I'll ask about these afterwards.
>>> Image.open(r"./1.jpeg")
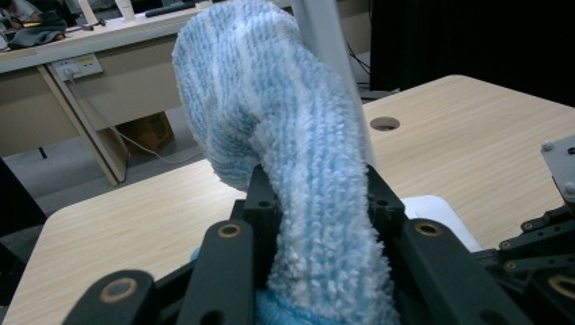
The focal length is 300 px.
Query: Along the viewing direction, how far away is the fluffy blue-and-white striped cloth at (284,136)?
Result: 0.087 m
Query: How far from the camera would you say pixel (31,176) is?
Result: 1.869 m
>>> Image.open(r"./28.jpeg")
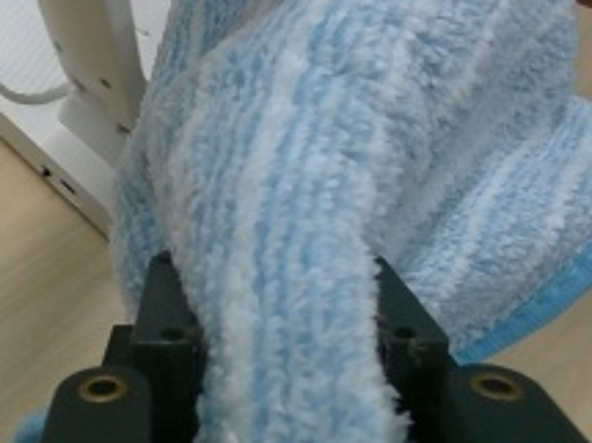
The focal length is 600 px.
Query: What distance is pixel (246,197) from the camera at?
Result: 0.085 m
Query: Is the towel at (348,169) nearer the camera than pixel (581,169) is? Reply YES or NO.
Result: YES
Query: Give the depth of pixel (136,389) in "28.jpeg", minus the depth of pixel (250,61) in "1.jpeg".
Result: -0.029 m
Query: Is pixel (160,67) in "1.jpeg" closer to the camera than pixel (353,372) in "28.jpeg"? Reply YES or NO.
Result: NO
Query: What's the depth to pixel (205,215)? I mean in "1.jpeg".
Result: 0.388 m
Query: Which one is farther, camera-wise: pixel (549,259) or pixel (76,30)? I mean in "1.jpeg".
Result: Pixel (76,30)
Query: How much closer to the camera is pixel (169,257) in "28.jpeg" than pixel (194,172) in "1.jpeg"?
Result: 0.373 m
